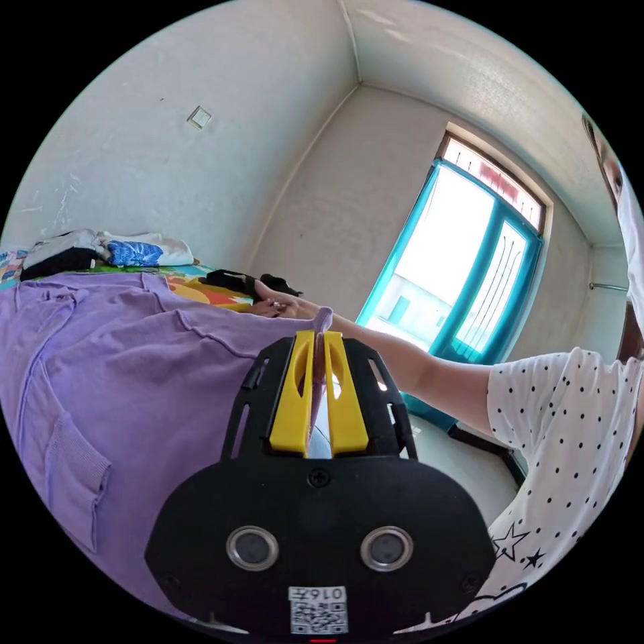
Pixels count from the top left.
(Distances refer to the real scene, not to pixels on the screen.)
Query: Calculate the distance from point column 435, row 347 to point column 492, row 282. Use a full sentence.
Result: distance from point column 435, row 347 to point column 492, row 282 is roughly 101 cm
Query: Could you estimate how far point column 420, row 249 is from the camera? Use a full sentence.
Result: Point column 420, row 249 has a depth from the camera of 166 cm.
Query: Range to point column 492, row 282? Use a full sentence.
Result: Point column 492, row 282 is at a depth of 154 cm.
Query: please estimate depth for point column 324, row 216
Use a full sentence.
Result: Point column 324, row 216 is at a depth of 157 cm.
Query: Who is nearer to the camera, point column 360, row 261 or point column 239, row 197? Use a full sentence.
Result: In the depth comparison of point column 360, row 261 and point column 239, row 197, the closer one is point column 239, row 197.
Query: What's the distance from my viewpoint to point column 395, row 298? Use a full sentence.
Result: Point column 395, row 298 appears at a camera distance of 188 cm.
